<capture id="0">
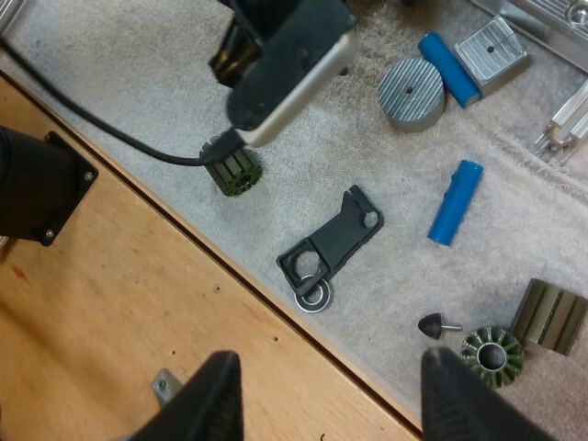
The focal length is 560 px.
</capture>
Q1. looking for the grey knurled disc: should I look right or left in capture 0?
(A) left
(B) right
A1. B

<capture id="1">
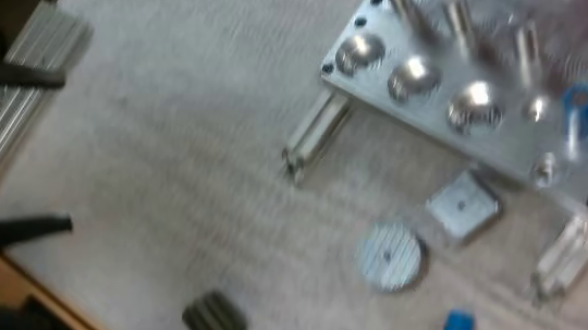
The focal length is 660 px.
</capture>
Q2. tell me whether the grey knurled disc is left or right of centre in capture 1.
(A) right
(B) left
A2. A

